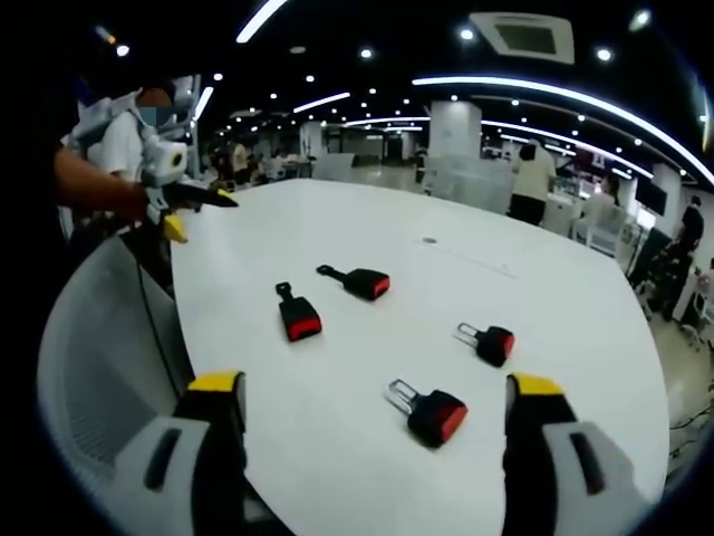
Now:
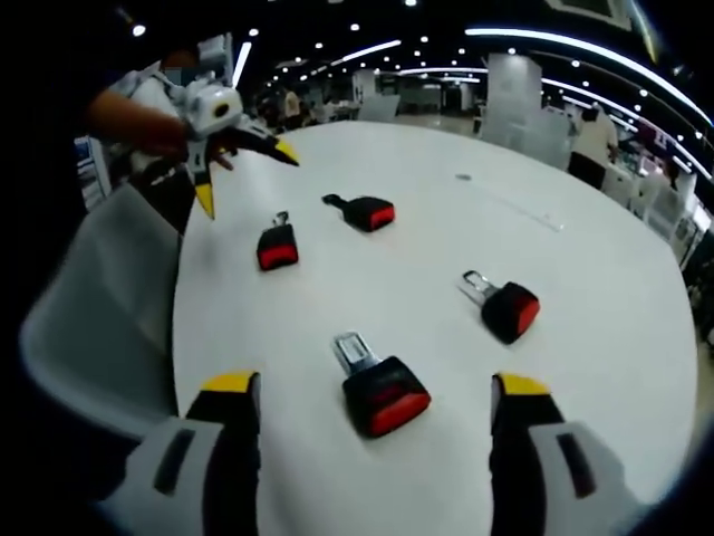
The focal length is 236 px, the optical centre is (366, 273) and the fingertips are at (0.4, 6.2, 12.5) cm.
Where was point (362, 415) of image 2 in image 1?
[427, 433]
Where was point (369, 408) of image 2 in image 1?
[435, 425]
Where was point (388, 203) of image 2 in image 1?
[384, 275]
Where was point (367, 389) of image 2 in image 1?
[430, 413]
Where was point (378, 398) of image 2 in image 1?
[440, 416]
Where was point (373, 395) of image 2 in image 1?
[435, 416]
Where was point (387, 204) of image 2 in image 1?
[383, 276]
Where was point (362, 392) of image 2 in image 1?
[426, 416]
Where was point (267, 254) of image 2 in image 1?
[295, 327]
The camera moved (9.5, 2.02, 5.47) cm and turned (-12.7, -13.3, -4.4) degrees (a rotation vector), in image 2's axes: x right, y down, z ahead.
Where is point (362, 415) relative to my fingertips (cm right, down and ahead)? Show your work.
In image 1: (427, 433)
Lens distortion: too large to triangulate
Depth ≈ 13.1 cm
Right of the camera ≈ -0.3 cm
Down from the camera ≈ 9.1 cm
Offset = (right, down, depth) - fingertips = (-0.3, 9.1, 13.1) - (0.4, 6.2, 12.5) = (-0.7, 2.9, 0.6) cm
Between the fingers? no
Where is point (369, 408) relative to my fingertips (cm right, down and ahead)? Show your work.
In image 1: (435, 425)
Lens distortion: too large to triangulate
Depth ≈ 13.0 cm
Right of the camera ≈ 0.2 cm
Down from the camera ≈ 8.4 cm
Offset = (right, down, depth) - fingertips = (0.2, 8.4, 13.0) - (0.4, 6.2, 12.5) = (-0.2, 2.2, 0.5) cm
Between the fingers? no
